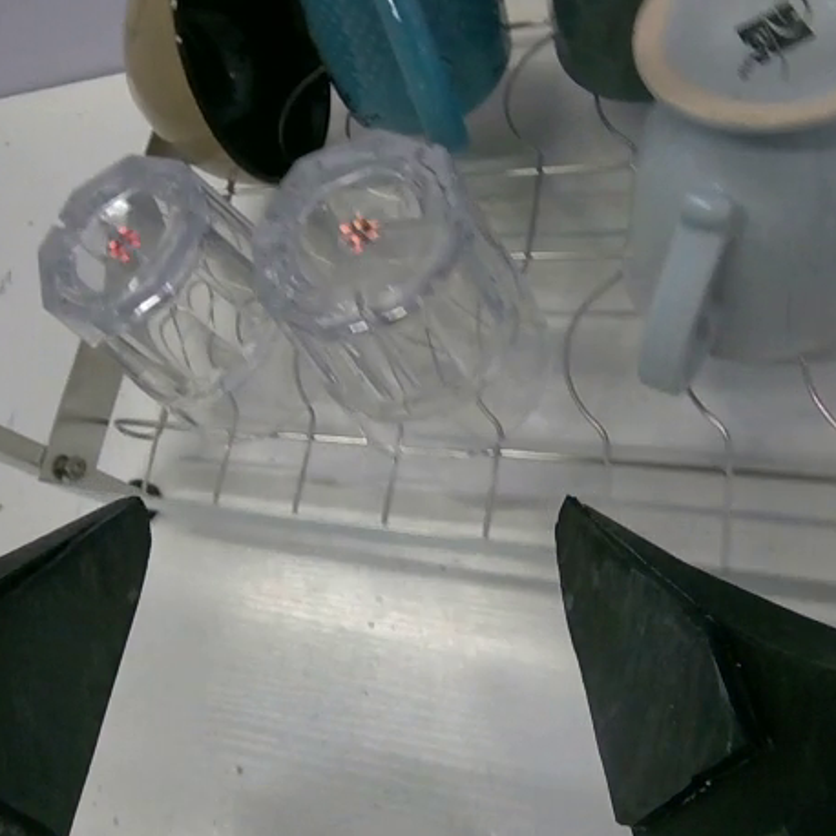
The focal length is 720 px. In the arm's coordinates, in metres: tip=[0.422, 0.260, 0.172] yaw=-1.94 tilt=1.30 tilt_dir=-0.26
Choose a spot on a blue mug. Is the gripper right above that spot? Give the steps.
Blue mug: at (415, 61)
Where the gripper would land: (513, 623)
Error right in the image ~ 0.003 m
Error up in the image ~ 0.178 m
Image right, in the arm's axes = (cos(yaw), sin(yaw)) = (cos(-1.94), sin(-1.94)) = (-0.361, -0.933)
Image up, in the arm's axes = (-sin(yaw), cos(yaw)) = (0.933, -0.361)
Move = error right * image right + error up * image up = 0.003 * (-0.361, -0.933) + 0.178 * (0.933, -0.361) = (0.165, -0.067) m
Target = tip + move = (0.422, 0.260) + (0.165, -0.067) = (0.587, 0.193) m
Length of the move = sqrt(0.165**2 + (-0.067)**2) = 0.178 m
Lined up (within 0.02 m)? 0.178 >= 0.02, so no
